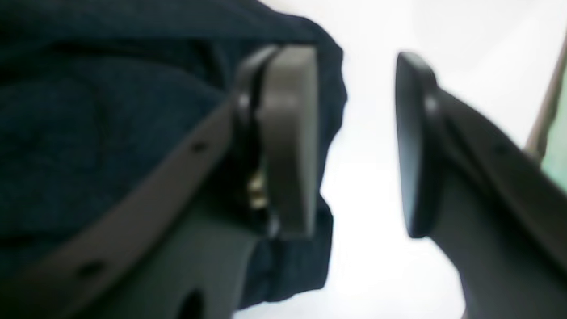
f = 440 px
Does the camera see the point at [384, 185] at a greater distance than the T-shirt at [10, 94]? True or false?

True.

